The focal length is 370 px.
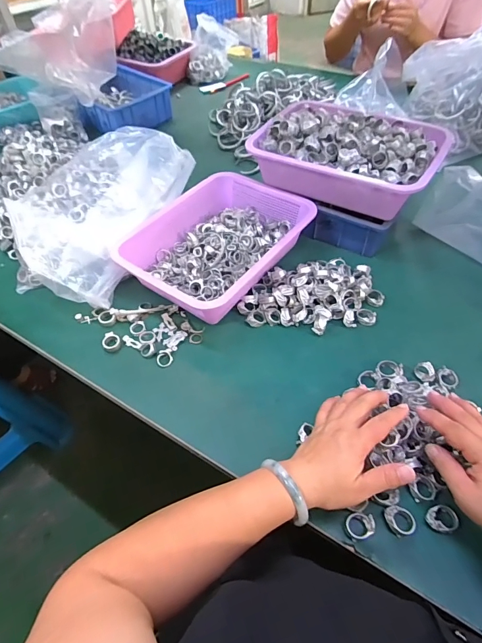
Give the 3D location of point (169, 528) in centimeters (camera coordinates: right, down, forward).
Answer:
(-6.1, 17.6, 31.4)

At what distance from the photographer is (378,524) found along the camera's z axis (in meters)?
0.39

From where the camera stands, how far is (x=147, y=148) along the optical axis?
673 millimetres

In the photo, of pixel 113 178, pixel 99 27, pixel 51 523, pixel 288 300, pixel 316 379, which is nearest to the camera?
pixel 316 379

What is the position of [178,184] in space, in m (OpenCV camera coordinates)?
(-0.114, -0.250, 0.674)

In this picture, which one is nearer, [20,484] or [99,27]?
[99,27]

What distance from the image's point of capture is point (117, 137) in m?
0.69

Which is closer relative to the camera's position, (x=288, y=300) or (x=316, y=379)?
(x=316, y=379)

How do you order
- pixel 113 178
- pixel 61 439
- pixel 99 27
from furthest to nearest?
pixel 61 439, pixel 99 27, pixel 113 178

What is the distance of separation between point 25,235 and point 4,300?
0.12 metres

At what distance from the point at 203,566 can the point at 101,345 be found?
34.1 cm

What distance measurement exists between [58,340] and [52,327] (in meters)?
0.03

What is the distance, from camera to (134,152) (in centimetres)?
67.3

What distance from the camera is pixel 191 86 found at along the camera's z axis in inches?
45.14

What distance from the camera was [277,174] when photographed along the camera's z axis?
2.090 ft

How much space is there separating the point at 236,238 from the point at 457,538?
496mm

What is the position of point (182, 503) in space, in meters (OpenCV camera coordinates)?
(-0.053, 0.164, 0.332)

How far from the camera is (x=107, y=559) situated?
288mm

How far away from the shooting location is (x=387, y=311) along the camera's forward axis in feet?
1.86

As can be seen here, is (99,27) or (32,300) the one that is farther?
(99,27)

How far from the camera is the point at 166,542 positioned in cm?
30.7

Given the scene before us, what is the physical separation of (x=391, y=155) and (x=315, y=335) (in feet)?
1.03

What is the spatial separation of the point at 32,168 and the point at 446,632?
0.88 meters
